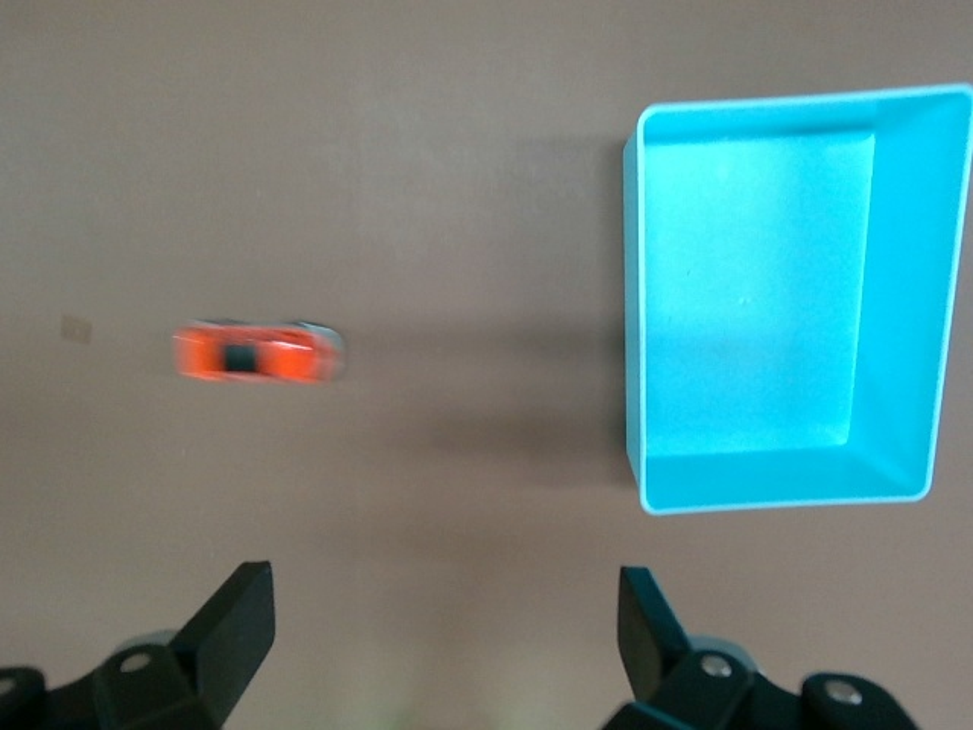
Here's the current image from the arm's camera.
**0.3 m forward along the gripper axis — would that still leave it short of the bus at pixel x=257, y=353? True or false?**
true

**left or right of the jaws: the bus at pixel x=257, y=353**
left

